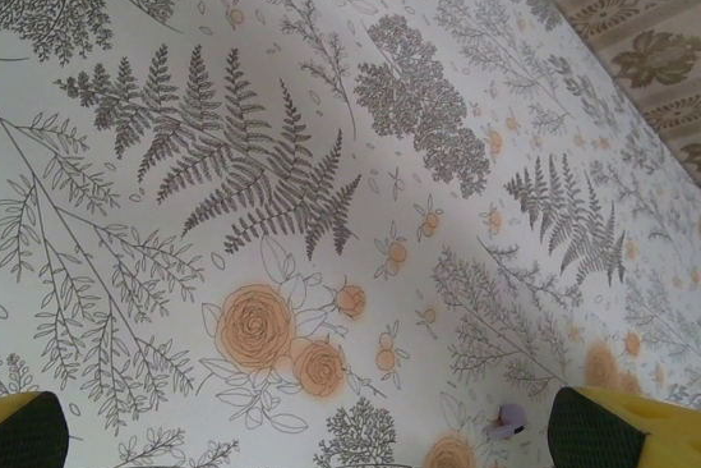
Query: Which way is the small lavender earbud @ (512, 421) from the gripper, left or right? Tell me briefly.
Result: I'm going with right.
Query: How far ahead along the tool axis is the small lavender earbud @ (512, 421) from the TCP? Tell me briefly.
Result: 15cm.
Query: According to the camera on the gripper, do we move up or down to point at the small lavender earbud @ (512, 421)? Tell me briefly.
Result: Move the hand down.
